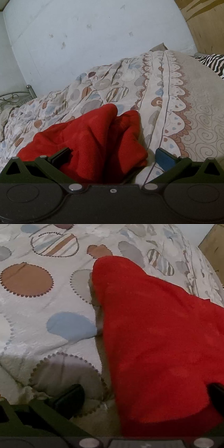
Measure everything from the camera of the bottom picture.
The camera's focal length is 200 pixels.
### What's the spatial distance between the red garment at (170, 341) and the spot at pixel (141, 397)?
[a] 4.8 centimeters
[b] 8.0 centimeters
[a] 4.8 centimeters

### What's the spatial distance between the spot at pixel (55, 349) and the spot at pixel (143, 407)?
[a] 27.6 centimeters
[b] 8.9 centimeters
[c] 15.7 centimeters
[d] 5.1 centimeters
[b] 8.9 centimeters

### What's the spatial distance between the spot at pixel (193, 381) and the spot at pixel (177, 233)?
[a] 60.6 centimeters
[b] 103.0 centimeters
[a] 60.6 centimeters

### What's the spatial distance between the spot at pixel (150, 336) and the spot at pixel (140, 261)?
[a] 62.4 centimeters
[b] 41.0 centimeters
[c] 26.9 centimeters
[c] 26.9 centimeters

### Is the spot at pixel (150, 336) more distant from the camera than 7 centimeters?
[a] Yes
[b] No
[a] Yes

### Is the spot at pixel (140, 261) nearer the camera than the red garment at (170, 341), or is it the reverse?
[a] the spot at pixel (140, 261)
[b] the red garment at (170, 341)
[b] the red garment at (170, 341)

